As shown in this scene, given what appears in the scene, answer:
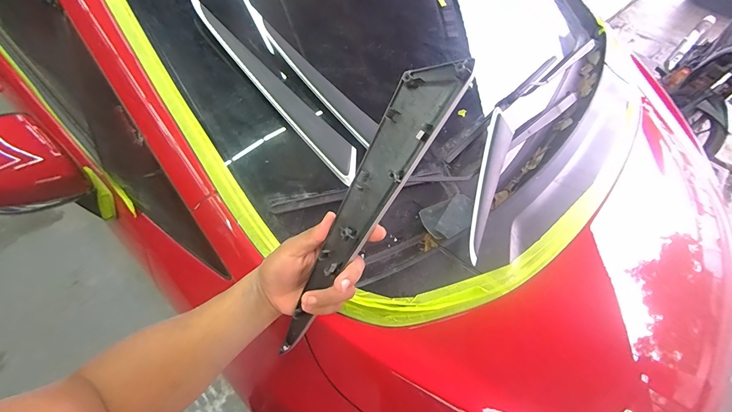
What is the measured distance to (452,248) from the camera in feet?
2.021

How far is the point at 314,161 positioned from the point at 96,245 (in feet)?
5.501

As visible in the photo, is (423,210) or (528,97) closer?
(423,210)

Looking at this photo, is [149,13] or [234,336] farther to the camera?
[149,13]

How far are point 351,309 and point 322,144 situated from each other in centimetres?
29.2

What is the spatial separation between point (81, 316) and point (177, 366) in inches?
66.25

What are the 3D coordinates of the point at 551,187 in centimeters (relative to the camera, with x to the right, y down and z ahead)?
(41.1, -4.1, 74.3)

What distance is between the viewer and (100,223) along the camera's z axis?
5.570 ft

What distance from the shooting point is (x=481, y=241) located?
0.619 metres

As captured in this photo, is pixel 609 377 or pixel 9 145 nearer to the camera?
pixel 9 145

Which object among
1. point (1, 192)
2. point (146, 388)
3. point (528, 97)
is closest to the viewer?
point (146, 388)

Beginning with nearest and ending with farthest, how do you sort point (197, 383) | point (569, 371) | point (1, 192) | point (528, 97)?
point (197, 383), point (1, 192), point (528, 97), point (569, 371)

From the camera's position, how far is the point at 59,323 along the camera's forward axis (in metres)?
1.551

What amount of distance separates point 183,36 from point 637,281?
276.4cm

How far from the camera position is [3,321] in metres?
1.537

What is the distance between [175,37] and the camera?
1.826 ft

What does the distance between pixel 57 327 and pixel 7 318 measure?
22.6 centimetres

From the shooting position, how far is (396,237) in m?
0.639

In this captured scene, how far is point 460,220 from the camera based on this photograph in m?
0.687

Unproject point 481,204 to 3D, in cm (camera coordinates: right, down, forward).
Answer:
(22.4, -0.2, 64.9)

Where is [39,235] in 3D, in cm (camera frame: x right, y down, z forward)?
(-170.6, 15.3, 175.9)

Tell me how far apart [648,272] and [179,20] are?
2.771 metres

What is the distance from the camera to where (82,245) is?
167.7 cm
